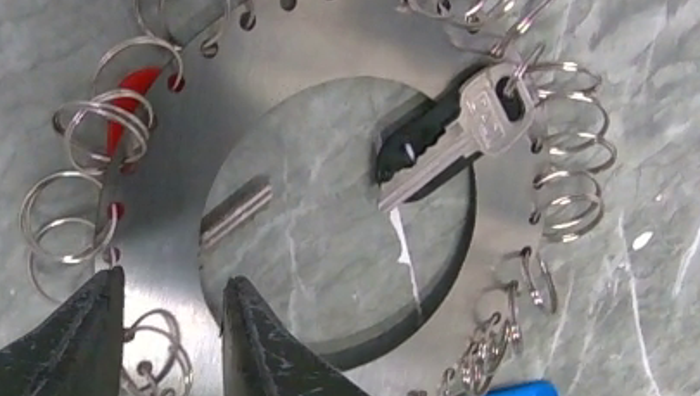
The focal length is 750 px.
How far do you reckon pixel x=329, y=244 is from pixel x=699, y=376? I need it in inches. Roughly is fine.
7 inches
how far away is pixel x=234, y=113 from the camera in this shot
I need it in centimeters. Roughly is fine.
18 centimeters
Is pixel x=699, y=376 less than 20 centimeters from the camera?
nope
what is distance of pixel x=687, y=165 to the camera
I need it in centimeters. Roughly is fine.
27 centimeters
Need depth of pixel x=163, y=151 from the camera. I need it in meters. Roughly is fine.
0.18 meters
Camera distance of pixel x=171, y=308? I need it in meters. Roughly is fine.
0.19 meters
